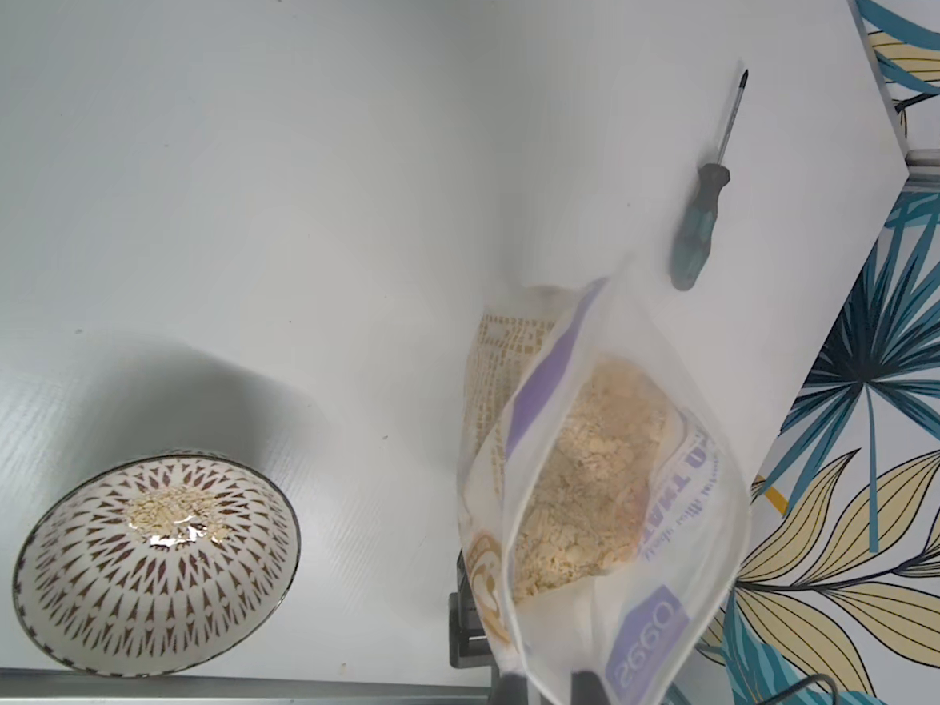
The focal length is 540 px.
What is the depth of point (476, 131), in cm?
34.5
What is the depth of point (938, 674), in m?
0.537
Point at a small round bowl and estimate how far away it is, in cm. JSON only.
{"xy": [155, 566], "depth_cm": 29.5}
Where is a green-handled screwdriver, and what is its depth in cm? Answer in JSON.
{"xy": [694, 239], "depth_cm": 45.7}
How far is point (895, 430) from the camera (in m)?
0.636
